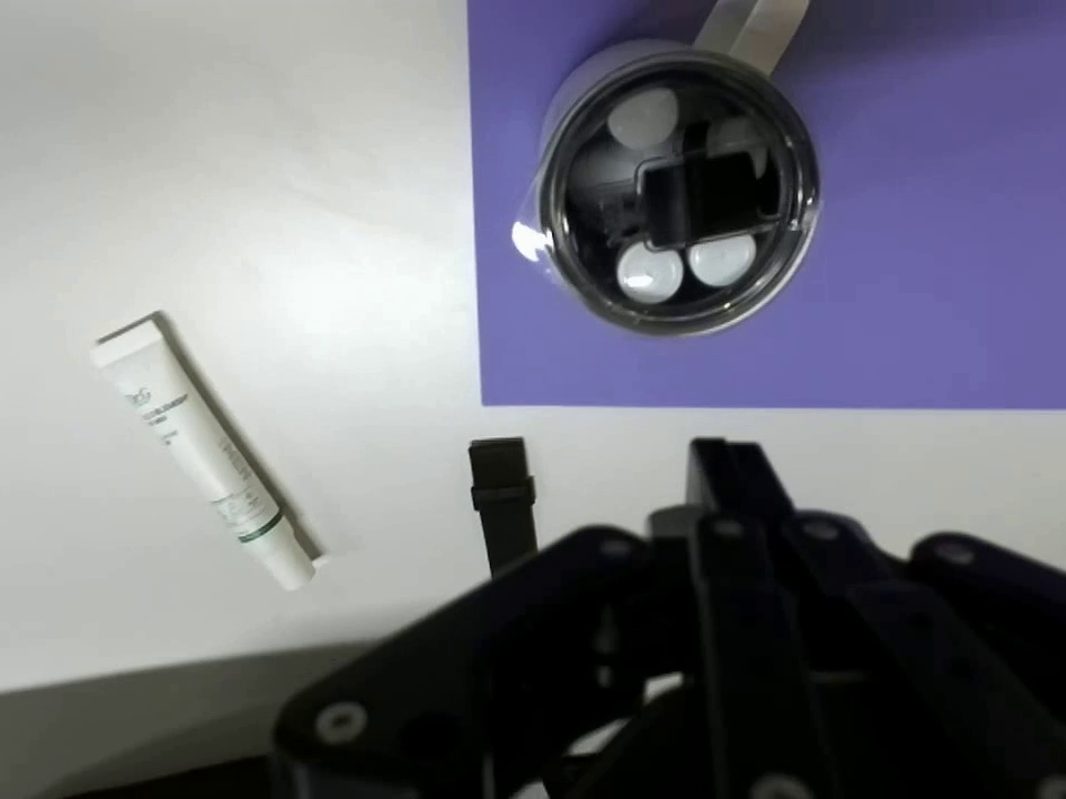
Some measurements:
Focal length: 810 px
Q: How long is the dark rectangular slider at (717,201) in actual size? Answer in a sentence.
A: I'd put the dark rectangular slider at (717,201) at 0.036 m.
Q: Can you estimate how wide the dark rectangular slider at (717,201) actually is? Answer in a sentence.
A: It measures about 0.024 m.
